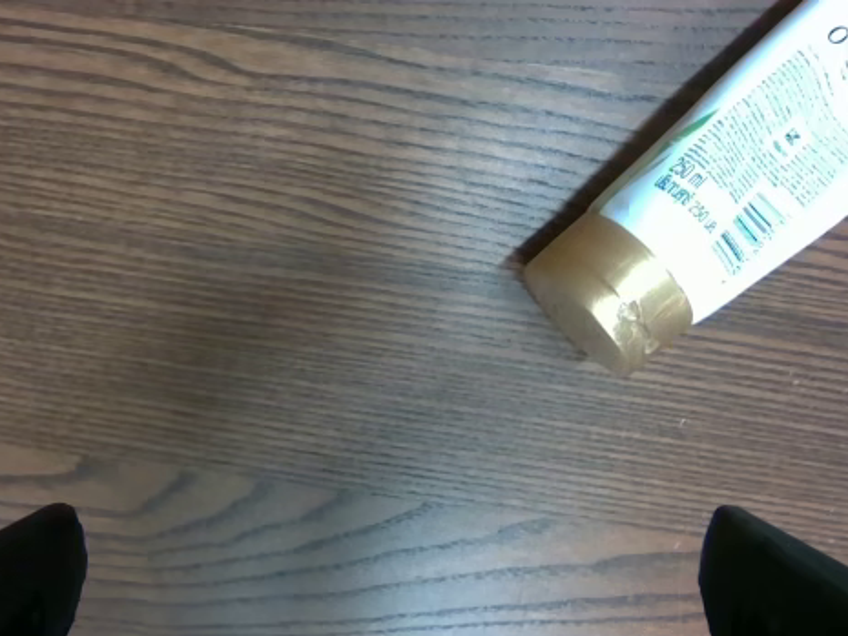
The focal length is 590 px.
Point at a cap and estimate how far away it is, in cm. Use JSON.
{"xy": [606, 290], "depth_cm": 17.1}
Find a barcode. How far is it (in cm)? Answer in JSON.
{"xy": [759, 219], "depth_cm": 17.0}
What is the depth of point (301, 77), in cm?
20.7
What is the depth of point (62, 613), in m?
0.092
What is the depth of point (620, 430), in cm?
22.5
